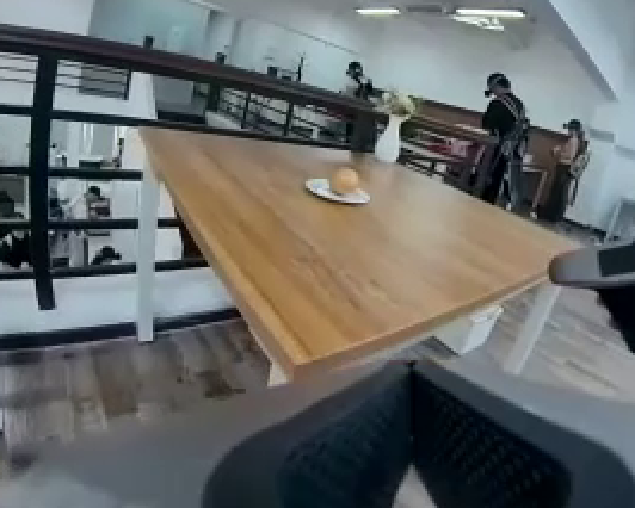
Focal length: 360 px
<question>depth from camera for the food
Measure in feet.</question>
<answer>2.6</answer>
<question>Which is closer: the spot at pixel (137, 332), the spot at pixel (523, 332)?</question>
<answer>spot at pixel (523, 332)</answer>
